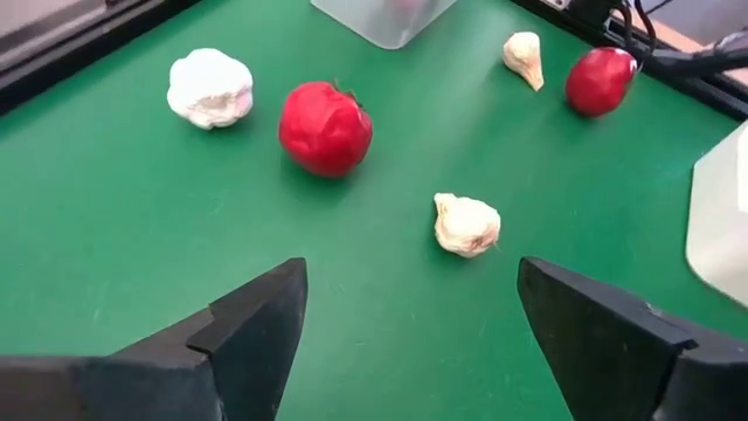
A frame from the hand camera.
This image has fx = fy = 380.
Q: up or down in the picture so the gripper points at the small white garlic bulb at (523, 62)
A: Looks like up.
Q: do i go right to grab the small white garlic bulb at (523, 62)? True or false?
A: True.
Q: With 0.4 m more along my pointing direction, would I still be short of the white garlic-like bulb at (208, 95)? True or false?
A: False.
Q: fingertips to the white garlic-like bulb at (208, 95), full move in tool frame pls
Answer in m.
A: Shift 0.132 m to the left, 0.044 m up and 0.188 m forward.
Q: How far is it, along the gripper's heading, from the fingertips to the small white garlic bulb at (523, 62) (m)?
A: Around 0.361 m forward.
